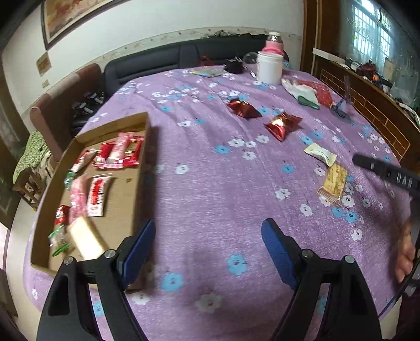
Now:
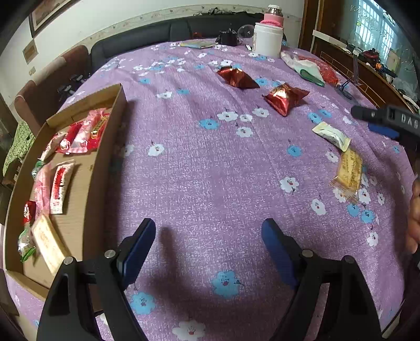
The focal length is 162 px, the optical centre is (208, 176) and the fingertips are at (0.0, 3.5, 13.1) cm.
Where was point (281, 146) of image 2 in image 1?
[277, 165]
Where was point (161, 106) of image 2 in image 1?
[182, 133]
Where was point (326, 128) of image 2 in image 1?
[316, 148]
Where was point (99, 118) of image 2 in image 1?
[130, 140]
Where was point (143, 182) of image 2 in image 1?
[174, 193]
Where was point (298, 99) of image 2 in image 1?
[293, 125]
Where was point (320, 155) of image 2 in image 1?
[310, 170]
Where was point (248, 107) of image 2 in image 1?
[252, 134]
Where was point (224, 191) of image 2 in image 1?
[235, 199]
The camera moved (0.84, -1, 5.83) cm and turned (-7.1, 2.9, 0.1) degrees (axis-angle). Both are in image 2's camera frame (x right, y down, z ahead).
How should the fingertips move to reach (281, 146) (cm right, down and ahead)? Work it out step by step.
In image 1: (277, 165)
Lens distortion: small
With the camera's turn undone = (277, 165) rotated by (7.1, -2.9, -0.1) degrees = (268, 145)
Shift in x = 268 - 281 = -13 px
Pixels from centre = 268 - 208 = 60 px
Depth = (focal length × move right - pixels from centre × move ahead) / shift = (162 × 0.84 - 60 × 5.83) / (-13) = (136.08 - 349.8) / (-13) = -213.72 / (-13) = 16.4 cm
Right of the camera ≈ 8.1 cm
Down from the camera ≈ -3.3 cm
From the fingertips = (right, down, depth) - fingertips = (8.1, -3.3, 16.4) - (0.0, 3.5, 13.1) = (8.1, -6.8, 3.3) cm
Is that point where the fingertips would close? no
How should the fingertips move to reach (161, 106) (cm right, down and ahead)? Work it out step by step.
In image 1: (182, 133)
Lens distortion: too large to triangulate
Depth by eye ≈ 21.9 cm
Right of the camera ≈ -7.1 cm
Down from the camera ≈ -10.6 cm
From the fingertips = (right, down, depth) - fingertips = (-7.1, -10.6, 21.9) - (0.0, 3.5, 13.1) = (-7.1, -14.1, 8.8) cm
Is that point where the fingertips would close? no
